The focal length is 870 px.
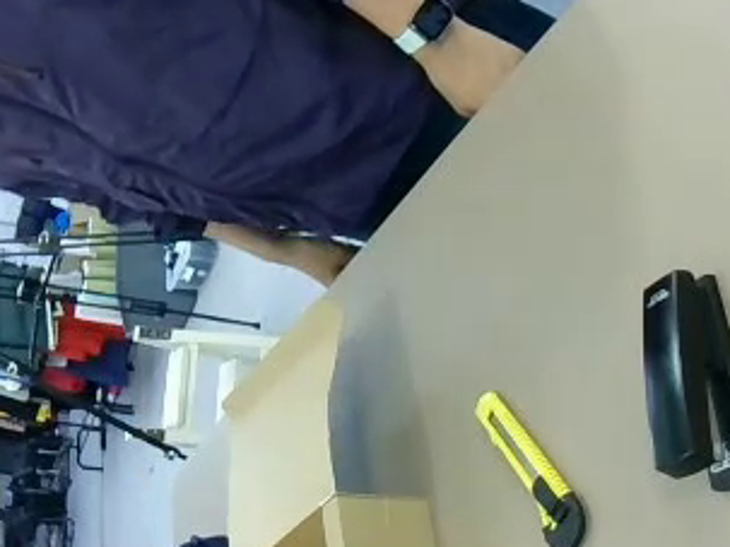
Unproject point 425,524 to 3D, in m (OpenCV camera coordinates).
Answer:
(0.047, 0.199, 0.674)

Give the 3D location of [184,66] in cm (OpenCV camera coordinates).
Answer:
(-16.0, -18.5, 75.0)

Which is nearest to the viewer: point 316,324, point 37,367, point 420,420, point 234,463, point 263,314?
point 420,420

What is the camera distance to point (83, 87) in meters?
0.734

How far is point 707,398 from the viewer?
42.2cm

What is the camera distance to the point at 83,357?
5.092 metres

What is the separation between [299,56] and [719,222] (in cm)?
44.4

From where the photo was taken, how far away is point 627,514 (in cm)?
49.4

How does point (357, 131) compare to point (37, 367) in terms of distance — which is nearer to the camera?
point (357, 131)

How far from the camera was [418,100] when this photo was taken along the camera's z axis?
0.868 metres

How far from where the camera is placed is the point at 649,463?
48.6 centimetres

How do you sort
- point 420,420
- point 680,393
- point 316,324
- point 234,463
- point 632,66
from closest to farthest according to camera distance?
point 680,393 < point 632,66 < point 420,420 < point 316,324 < point 234,463

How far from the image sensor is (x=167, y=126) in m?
0.776

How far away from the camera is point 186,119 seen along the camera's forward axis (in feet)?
2.540

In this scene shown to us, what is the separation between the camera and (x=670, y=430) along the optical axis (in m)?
0.415

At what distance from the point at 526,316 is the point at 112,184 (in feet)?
1.460

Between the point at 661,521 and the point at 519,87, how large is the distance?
35.8cm

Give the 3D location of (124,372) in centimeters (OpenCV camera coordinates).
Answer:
(-152.8, 60.2, 536.4)

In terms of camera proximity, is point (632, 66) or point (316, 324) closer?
point (632, 66)

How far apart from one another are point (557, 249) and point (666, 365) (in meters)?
0.180

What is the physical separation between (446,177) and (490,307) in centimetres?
14.0

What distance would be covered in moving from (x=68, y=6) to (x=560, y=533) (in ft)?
1.856

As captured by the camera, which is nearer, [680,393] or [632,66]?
[680,393]
